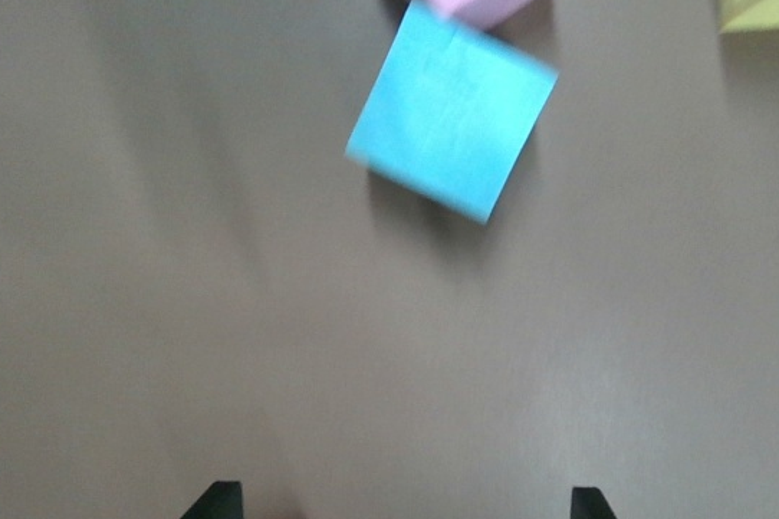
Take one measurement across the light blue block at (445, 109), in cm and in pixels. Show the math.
True size ≈ 6.0 cm
Edge pixels: (378, 76), (521, 147)
Size in the image = √((521 − 378)² + (147 − 76)²) = 160 px
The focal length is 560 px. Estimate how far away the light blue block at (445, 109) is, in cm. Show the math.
Distance from the camera = focal length × true size ÷ size in the image = 560 × 6.0 ÷ 160 = 21.0 cm
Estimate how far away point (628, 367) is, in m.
0.286
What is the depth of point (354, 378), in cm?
29.0
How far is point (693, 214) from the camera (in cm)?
27.2
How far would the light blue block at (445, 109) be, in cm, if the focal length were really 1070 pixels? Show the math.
Distance from the camera = focal length × true size ÷ size in the image = 1070 × 6.0 ÷ 160 = 40.1 cm
